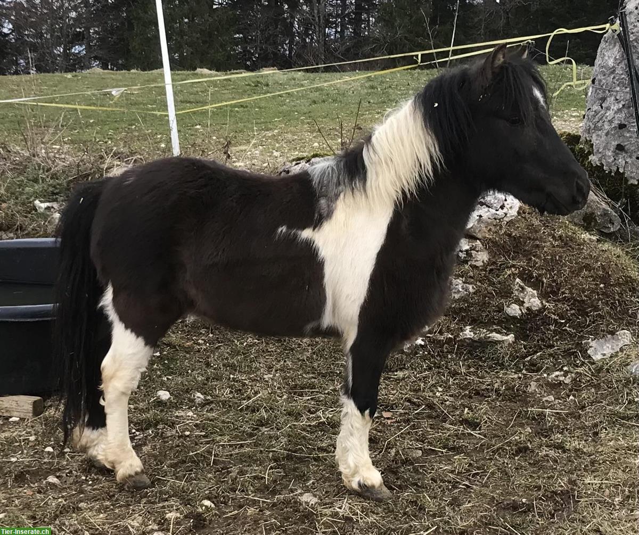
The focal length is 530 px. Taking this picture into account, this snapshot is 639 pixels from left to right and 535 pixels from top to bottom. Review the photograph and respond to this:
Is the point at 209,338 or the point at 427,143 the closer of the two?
the point at 427,143

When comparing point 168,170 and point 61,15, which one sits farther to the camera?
point 61,15

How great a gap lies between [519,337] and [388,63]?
1917 cm

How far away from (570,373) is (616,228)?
1935 mm

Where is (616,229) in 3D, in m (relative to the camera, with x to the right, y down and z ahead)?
(2.68, -0.35, 4.74)

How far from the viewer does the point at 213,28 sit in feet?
81.0

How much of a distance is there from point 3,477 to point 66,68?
26.4 meters

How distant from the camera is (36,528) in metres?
2.17

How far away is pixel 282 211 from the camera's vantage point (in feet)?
7.63

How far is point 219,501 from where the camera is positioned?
7.90ft

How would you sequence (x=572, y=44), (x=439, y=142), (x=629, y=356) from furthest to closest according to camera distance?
(x=572, y=44) > (x=629, y=356) > (x=439, y=142)

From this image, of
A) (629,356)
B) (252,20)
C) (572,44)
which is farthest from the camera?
(252,20)

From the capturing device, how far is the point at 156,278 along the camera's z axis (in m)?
2.31

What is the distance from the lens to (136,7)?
963 inches

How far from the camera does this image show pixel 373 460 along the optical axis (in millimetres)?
2717

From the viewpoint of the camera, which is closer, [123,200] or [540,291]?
[123,200]

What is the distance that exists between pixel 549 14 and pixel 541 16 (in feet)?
1.24

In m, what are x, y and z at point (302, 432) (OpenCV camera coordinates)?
(-0.10, 0.93, 2.96)

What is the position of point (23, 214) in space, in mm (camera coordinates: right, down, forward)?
(-2905, -517, 5156)

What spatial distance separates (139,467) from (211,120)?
9.14 m

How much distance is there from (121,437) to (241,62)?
2648cm

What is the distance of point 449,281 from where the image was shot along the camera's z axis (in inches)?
96.7

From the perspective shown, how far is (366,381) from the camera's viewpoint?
7.74ft
